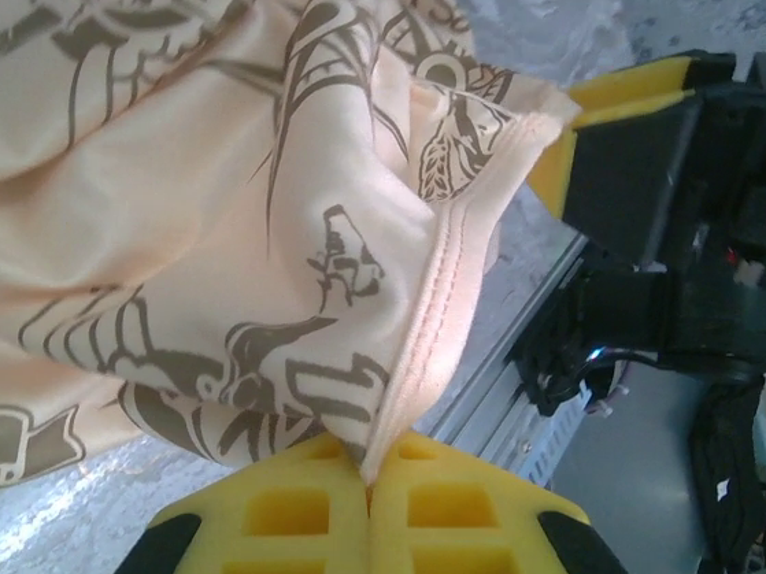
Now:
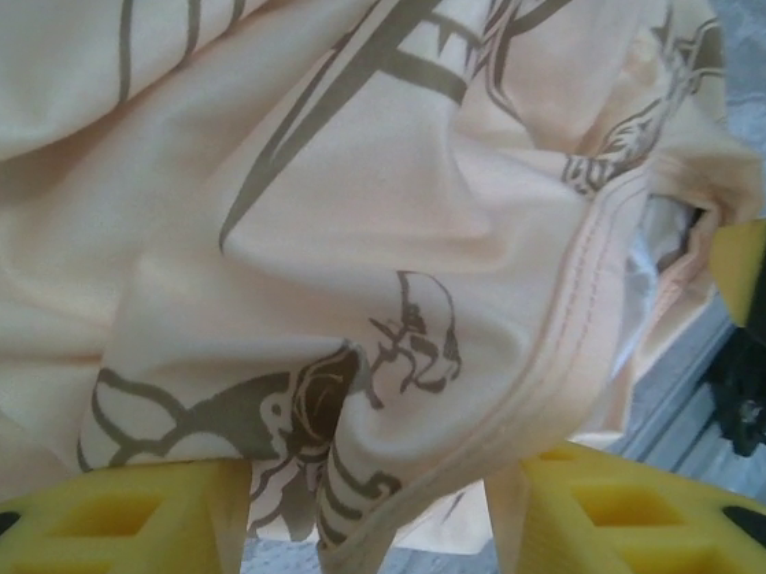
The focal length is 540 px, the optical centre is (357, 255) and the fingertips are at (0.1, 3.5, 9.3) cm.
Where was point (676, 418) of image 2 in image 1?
[490, 390]
